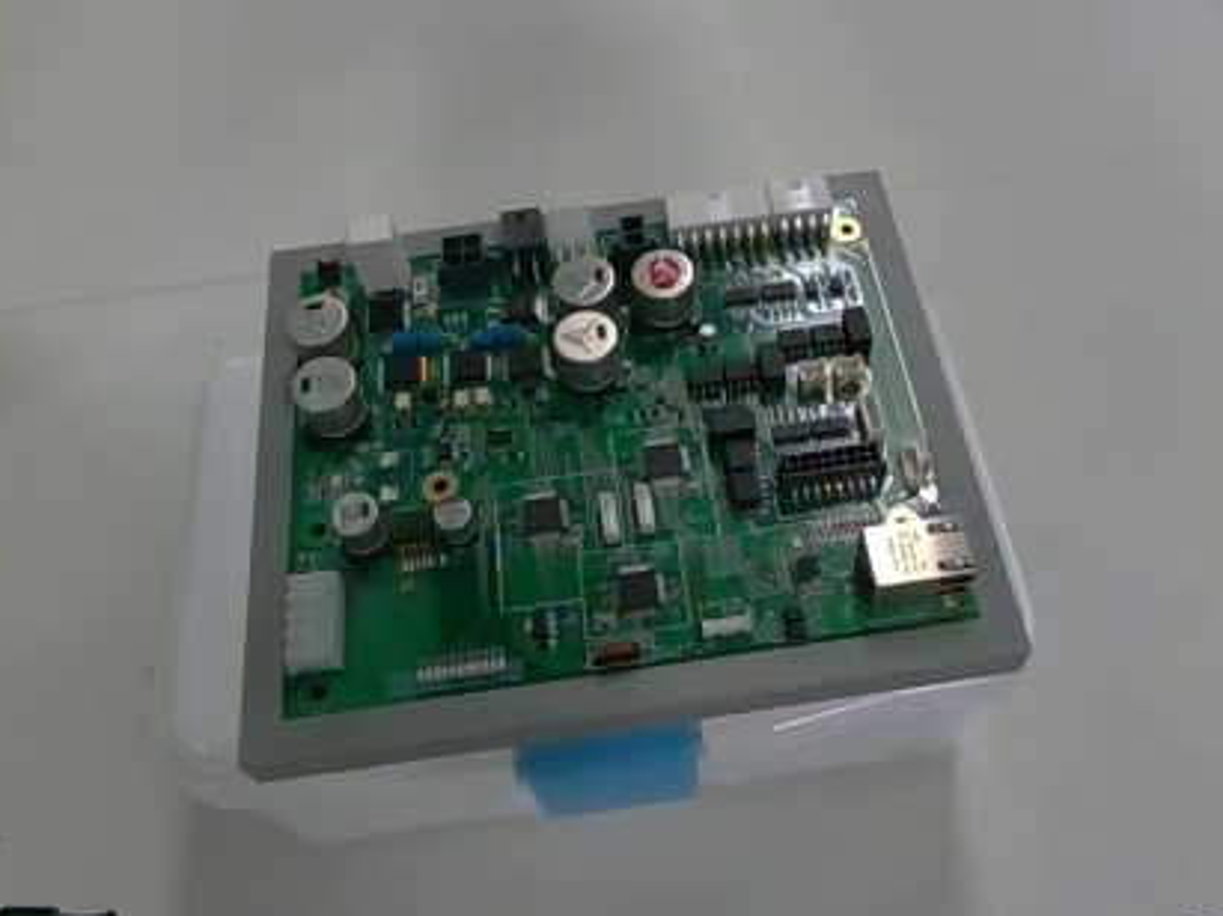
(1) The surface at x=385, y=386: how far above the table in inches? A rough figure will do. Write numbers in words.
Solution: six inches
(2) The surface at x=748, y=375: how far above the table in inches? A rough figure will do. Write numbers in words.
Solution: six inches
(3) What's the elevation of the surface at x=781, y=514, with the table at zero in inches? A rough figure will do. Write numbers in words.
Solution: six inches
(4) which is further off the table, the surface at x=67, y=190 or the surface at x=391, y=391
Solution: the surface at x=391, y=391
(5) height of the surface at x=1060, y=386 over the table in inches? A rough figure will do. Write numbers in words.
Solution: zero inches
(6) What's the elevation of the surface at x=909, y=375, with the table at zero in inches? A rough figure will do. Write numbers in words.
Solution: six inches
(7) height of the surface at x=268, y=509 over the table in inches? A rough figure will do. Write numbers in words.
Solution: six inches
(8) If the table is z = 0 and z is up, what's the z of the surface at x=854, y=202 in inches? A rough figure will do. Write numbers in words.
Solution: six inches
